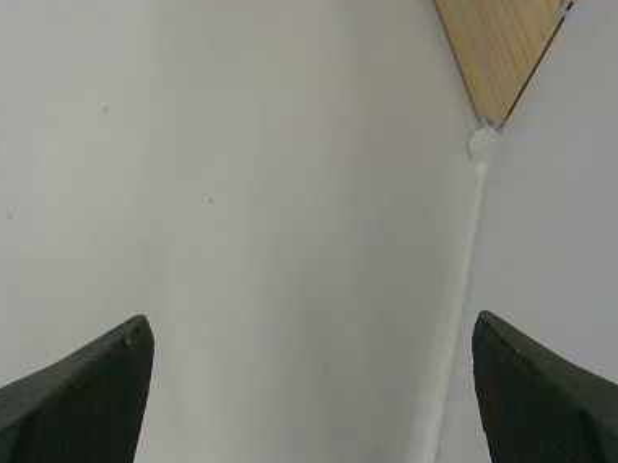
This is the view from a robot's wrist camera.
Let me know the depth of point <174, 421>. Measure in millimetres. Close to 430 millimetres.
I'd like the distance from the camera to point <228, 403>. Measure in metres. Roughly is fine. Roughly 0.44 metres.
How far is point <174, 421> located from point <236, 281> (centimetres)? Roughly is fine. roughly 11 centimetres
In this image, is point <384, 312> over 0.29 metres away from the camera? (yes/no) Yes
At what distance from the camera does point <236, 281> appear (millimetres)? About 472 millimetres from the camera.
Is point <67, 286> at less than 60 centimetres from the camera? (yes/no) Yes
